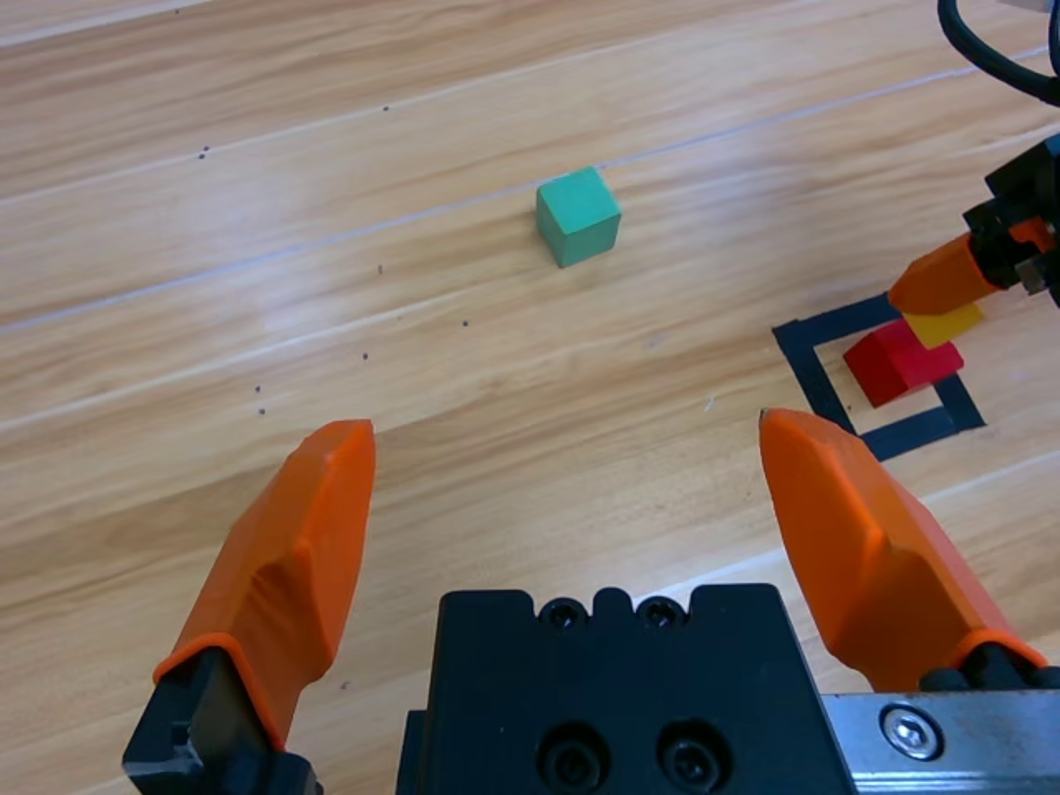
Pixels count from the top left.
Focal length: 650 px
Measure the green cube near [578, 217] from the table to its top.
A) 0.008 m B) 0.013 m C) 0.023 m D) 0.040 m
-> D) 0.040 m
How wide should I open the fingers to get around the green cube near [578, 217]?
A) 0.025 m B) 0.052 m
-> B) 0.052 m
